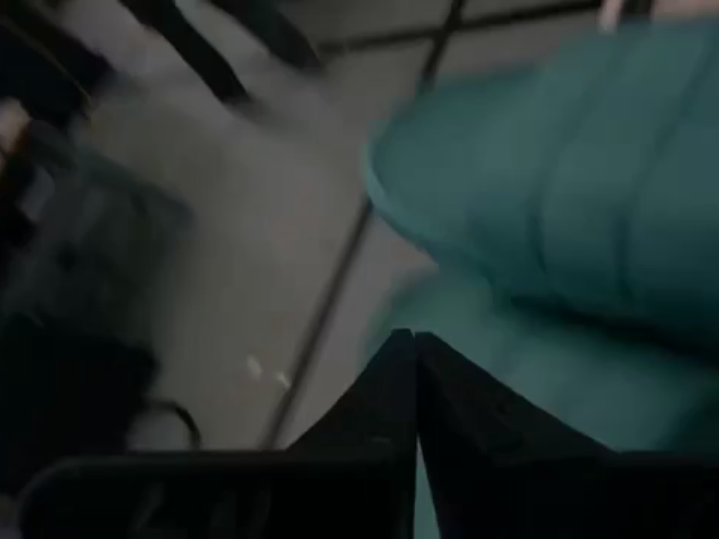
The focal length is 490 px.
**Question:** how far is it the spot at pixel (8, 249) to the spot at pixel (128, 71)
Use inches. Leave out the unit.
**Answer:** 94.8

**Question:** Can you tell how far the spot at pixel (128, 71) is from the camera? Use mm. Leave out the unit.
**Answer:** 4051

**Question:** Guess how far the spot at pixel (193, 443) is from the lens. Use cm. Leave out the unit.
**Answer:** 177.1

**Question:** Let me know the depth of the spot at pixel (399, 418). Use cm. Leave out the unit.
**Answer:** 6.6

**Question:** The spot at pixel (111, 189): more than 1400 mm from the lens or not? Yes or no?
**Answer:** yes

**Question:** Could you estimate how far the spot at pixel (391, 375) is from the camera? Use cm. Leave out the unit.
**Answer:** 8.0

